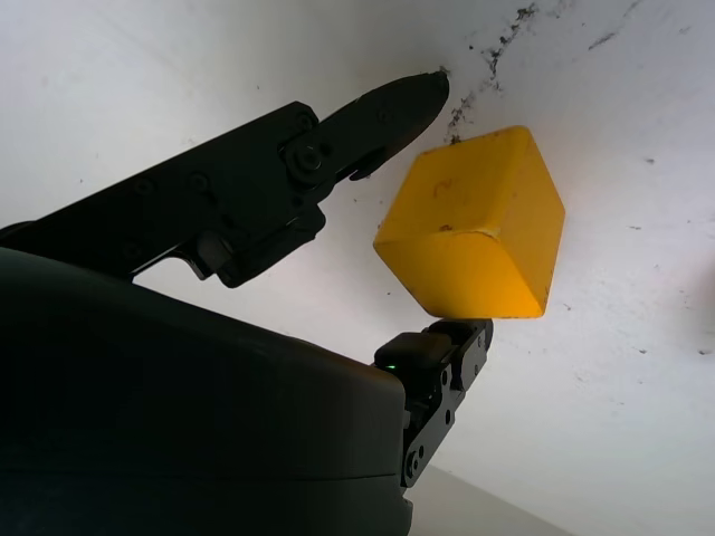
Comparing the spot at (230, 140) and the yellow block at (475, 223), the smaller distance from the camera belongs to the spot at (230, 140).
The spot at (636, 439) appears at a camera distance of 32 cm.
Checking the spot at (466, 472) against the spot at (158, 137), the farther from the camera turns out to be the spot at (466, 472).
The distance between the camera and the spot at (696, 97) comes out to 12 cm.
Going straight from the spot at (636, 439) to the yellow block at (475, 223) covers 29 cm.
The camera depth at the spot at (477, 193) is 14 cm.
The range from the camera to the spot at (348, 38) is 15 cm.
